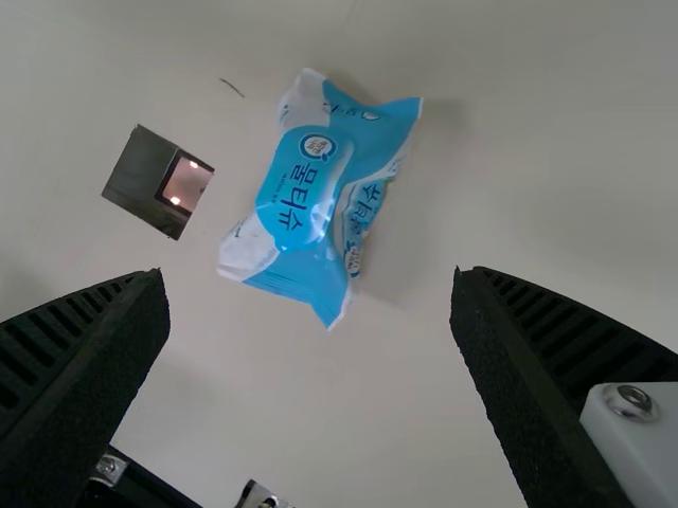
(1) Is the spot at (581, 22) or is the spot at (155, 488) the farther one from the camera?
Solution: The spot at (155, 488)
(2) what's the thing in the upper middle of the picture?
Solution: blue and white wet wipe packet
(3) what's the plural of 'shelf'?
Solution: shelves
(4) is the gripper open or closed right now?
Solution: The gripper is open.
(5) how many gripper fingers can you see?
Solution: Two gripper fingers are visible.
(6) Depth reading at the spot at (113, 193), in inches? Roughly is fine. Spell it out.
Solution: Twelve inches
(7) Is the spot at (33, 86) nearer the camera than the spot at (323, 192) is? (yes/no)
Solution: No
